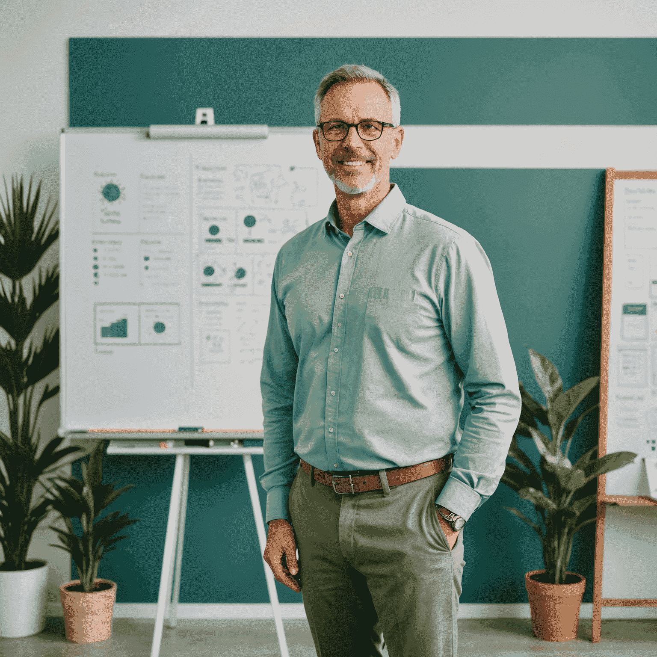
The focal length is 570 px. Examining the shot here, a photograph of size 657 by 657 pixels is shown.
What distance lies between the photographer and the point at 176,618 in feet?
8.46

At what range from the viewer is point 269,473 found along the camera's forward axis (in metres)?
1.39

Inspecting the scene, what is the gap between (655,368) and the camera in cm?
259

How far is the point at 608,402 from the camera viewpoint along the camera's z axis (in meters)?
2.60

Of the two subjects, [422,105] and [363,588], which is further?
[422,105]

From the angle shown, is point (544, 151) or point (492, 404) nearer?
point (492, 404)

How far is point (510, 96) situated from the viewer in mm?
2658

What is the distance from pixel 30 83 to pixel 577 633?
3.55 metres

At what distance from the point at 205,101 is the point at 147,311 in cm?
101

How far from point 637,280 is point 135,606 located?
2.76 m

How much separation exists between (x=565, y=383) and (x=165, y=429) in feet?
6.08

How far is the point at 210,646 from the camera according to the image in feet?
8.00

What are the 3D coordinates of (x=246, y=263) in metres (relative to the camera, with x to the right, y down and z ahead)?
(-0.35, -0.28, 2.46)

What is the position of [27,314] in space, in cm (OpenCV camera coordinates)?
(-130, -6, 247)

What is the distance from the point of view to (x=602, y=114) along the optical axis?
2.67m

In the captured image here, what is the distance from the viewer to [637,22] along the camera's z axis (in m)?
2.66

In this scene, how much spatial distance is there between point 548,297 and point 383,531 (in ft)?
6.31

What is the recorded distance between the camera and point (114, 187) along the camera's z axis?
2439mm

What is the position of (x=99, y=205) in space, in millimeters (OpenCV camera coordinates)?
(-980, -527, 2439)

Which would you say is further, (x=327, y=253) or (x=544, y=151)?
(x=544, y=151)

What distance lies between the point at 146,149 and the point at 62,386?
1072 mm
